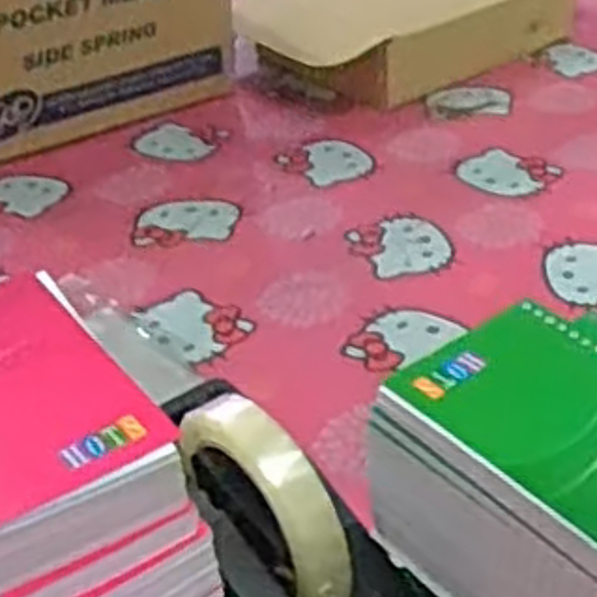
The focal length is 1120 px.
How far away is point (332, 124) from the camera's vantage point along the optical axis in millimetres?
1021

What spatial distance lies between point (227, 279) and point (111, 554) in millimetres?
423

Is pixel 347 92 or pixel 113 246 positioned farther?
pixel 347 92

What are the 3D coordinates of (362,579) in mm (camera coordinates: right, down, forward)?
(27, 118, 474)

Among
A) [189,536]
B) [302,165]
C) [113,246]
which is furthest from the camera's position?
[302,165]

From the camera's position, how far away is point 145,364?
0.705 metres

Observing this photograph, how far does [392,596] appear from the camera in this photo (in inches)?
18.73

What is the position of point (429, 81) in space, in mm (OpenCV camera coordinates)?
(123, -204, 1045)

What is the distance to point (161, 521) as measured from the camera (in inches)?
15.84

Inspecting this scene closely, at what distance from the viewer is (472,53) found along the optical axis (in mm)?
1081

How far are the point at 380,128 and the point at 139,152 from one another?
0.713ft

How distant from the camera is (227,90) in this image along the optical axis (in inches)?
42.91

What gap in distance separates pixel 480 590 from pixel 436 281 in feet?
1.270

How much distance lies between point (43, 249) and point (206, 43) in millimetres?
300

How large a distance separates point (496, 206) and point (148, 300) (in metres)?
0.283

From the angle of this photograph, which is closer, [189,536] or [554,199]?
[189,536]

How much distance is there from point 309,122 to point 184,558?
670 mm

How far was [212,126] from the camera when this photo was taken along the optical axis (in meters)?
1.039

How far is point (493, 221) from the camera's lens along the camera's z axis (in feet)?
2.818

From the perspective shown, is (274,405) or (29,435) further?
(274,405)

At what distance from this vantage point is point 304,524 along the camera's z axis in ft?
1.506

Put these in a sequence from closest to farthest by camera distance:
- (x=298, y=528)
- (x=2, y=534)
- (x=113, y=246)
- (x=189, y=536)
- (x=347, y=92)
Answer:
(x=2, y=534)
(x=189, y=536)
(x=298, y=528)
(x=113, y=246)
(x=347, y=92)

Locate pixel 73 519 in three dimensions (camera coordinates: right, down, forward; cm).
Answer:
(-7.6, 7.5, 38.2)
